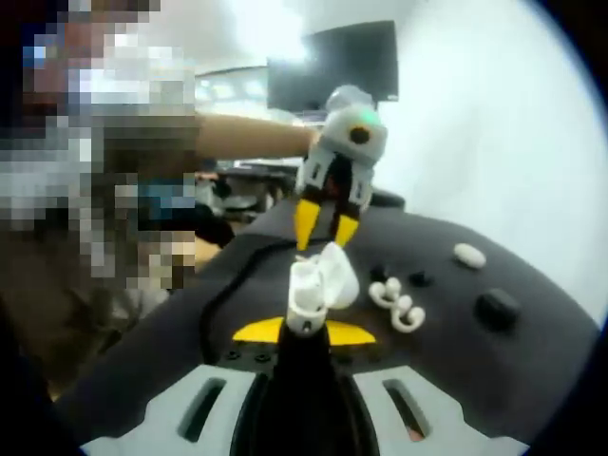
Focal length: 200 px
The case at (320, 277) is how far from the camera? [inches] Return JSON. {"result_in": 4.5}
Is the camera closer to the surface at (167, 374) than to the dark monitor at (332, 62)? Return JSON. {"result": true}
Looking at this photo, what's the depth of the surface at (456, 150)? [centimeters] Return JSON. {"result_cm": 63.7}
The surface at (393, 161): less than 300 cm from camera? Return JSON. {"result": true}
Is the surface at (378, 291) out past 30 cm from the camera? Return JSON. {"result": false}
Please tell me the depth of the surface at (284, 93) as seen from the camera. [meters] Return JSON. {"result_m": 0.763}
